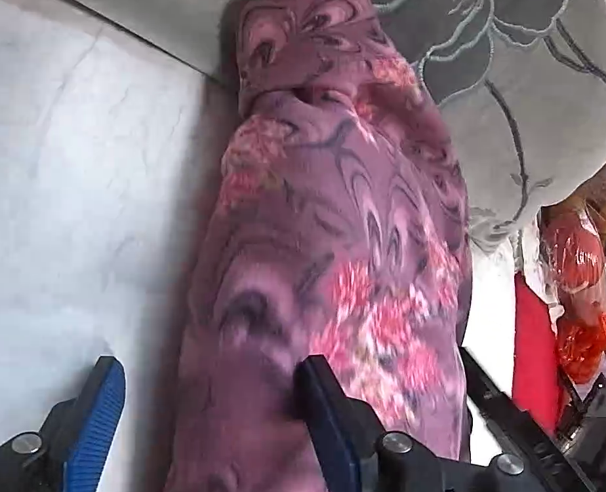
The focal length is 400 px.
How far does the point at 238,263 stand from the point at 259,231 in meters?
0.012

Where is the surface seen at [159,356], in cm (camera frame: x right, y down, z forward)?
(-4.5, 3.6, 12.0)

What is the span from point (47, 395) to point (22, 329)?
0.066 feet

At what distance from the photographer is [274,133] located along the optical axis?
13.5cm

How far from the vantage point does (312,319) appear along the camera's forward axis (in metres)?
0.116

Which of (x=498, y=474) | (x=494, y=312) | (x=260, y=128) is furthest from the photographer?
(x=494, y=312)

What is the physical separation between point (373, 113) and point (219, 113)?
0.217 ft

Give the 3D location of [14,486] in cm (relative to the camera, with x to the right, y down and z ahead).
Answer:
(-5.0, 4.4, 4.9)

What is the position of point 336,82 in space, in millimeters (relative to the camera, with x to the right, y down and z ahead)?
(15, -62, 147)

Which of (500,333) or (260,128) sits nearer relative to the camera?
(260,128)

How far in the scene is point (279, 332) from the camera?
11.1 cm

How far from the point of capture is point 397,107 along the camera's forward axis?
169 mm

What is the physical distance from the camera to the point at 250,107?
0.495 ft

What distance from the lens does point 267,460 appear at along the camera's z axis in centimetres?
9.6

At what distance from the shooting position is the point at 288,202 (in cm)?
12.5

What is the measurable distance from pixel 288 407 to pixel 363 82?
4.86 inches

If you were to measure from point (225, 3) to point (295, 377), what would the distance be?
0.154 m

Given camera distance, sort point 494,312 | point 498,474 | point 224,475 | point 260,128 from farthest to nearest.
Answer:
point 494,312
point 260,128
point 224,475
point 498,474

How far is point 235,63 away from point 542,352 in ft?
2.368

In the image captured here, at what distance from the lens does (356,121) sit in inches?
5.87

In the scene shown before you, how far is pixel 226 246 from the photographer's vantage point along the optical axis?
12.2 cm

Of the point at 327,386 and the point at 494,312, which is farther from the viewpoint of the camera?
the point at 494,312

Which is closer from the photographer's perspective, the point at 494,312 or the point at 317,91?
the point at 317,91
